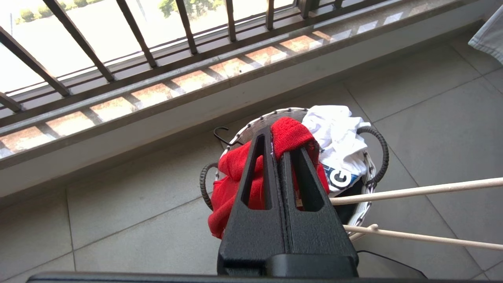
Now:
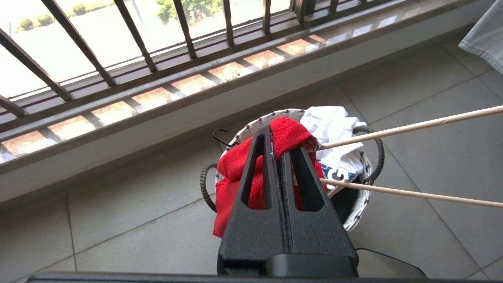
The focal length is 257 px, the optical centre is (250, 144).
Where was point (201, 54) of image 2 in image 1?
[202, 50]
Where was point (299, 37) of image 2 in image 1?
[302, 34]
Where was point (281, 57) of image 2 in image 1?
[284, 54]
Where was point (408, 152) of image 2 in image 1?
[411, 152]
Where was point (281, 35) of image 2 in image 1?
[285, 31]
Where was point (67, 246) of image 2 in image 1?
[66, 243]
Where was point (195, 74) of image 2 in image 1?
[196, 70]
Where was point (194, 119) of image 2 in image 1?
[194, 116]
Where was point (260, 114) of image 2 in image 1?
[262, 112]
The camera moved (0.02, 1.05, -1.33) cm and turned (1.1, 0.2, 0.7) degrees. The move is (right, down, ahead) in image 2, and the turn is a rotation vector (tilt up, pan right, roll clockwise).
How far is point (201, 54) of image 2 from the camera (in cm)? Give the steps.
Same point in image 1: (202, 50)
Lens distortion: small
Corrected for the turn = (202, 50) rotated by (-1.1, -0.2, -0.7) degrees = (200, 56)
Disparity in y = 56 - 54 = 2 px, too small to triangulate
Depth ≈ 78.9 cm
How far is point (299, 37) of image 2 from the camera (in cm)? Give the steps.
Same point in image 1: (302, 34)
Lens distortion: small
Corrected for the turn = (302, 34) rotated by (-1.1, -0.2, -0.7) degrees = (299, 39)
Disparity in y = 39 - 37 = 2 px, too small to triangulate
Depth ≈ 88.6 cm
